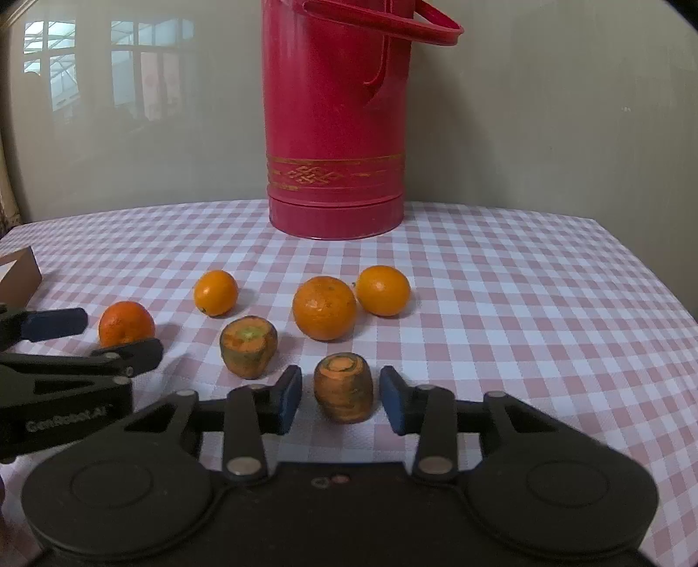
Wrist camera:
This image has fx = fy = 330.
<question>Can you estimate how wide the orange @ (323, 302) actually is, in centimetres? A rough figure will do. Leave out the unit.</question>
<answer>4</answer>
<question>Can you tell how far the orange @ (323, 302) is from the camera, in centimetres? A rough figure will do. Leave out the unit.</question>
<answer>19</answer>
